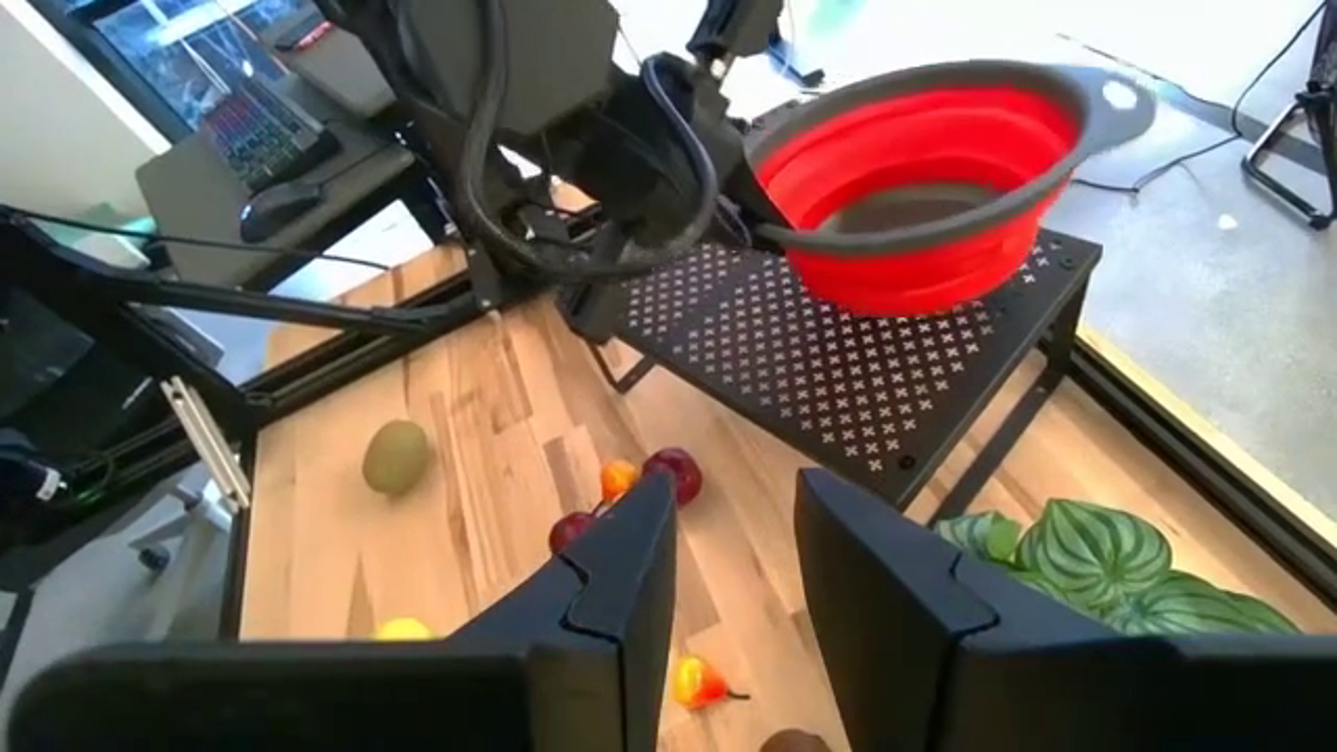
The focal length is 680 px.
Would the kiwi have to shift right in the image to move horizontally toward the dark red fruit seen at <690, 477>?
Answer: yes
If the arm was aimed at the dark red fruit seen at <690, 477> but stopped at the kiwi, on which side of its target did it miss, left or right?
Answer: left
